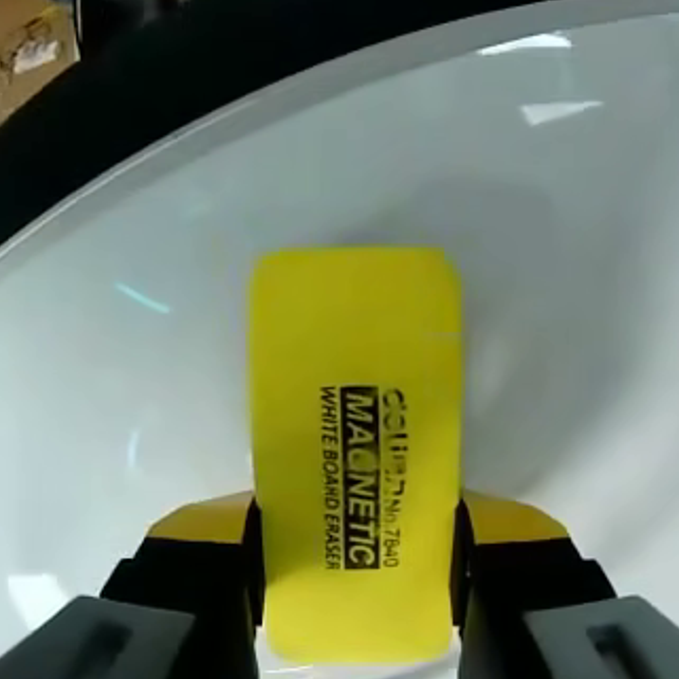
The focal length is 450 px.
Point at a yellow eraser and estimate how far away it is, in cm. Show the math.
Position in the image: (354, 328)
Edge pixels: (254, 455), (460, 455)
Size in pixels = 460 - 254 = 206 px
Physical size ≈ 4.4 cm
Distance from the camera = focal length · physical size / size in pixels = 450 · 4.4 / 206 = 9.6 cm
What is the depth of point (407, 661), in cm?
8.3
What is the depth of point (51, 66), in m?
1.102
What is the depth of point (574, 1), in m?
0.137
